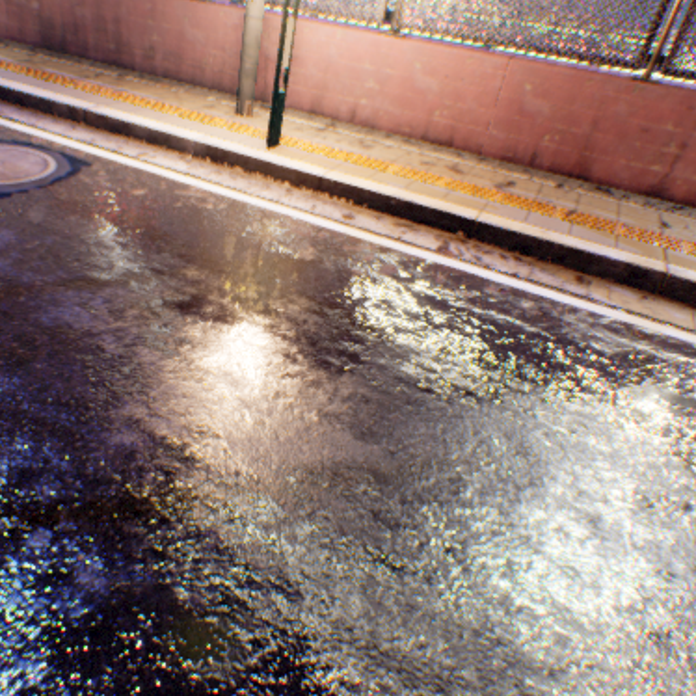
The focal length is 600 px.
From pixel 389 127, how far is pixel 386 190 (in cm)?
197

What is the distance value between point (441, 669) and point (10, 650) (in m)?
1.31

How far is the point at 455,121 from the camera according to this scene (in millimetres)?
6571

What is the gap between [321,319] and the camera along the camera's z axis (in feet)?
11.8

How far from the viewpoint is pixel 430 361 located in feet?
11.3

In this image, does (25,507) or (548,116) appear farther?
(548,116)

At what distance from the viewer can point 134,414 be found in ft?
8.45

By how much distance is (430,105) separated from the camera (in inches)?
259

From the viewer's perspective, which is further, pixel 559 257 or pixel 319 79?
pixel 319 79

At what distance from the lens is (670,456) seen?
319cm

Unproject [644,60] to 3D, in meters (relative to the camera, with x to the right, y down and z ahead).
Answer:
(2.62, -2.62, 5.75)

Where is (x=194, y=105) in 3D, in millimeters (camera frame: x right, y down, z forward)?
(-1842, -2896, 6732)

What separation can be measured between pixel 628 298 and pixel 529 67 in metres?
2.80

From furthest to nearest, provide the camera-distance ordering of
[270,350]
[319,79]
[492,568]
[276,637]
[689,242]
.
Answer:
[319,79] > [689,242] > [270,350] > [492,568] > [276,637]

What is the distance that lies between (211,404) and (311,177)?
315 cm

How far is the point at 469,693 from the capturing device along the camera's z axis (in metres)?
1.94

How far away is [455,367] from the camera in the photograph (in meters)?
3.46

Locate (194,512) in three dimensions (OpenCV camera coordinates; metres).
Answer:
(-0.59, 0.62, 2.22)

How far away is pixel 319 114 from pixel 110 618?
637cm

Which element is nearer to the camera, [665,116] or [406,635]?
[406,635]

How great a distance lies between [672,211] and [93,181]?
17.6 ft

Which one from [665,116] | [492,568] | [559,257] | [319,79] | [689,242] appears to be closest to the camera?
[492,568]

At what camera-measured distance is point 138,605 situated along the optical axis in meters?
1.87
